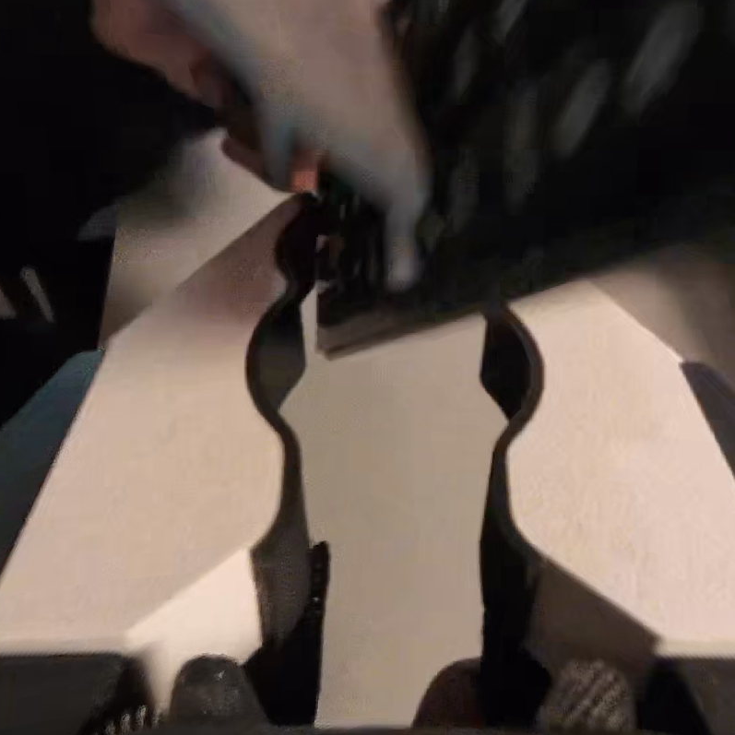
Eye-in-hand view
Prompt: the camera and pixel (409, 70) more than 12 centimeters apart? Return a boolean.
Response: false

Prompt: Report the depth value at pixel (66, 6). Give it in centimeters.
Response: approximately 24.8 centimeters

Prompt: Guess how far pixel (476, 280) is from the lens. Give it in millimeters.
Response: approximately 76 millimeters

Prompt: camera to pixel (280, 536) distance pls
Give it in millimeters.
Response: approximately 77 millimeters

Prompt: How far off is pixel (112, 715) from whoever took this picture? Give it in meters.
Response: approximately 0.066 meters

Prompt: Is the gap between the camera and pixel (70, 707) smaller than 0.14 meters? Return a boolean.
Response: true

